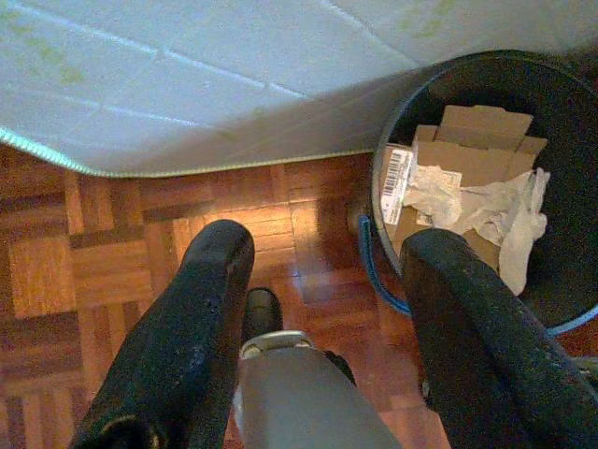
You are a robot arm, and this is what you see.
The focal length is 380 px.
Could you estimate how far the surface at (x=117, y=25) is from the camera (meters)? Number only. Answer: 0.23
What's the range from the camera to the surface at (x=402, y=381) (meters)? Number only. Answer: 0.63
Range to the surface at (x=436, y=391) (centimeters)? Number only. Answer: 9
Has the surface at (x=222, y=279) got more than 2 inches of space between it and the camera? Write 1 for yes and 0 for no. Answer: 1
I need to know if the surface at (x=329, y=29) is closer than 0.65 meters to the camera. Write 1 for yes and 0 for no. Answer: 1
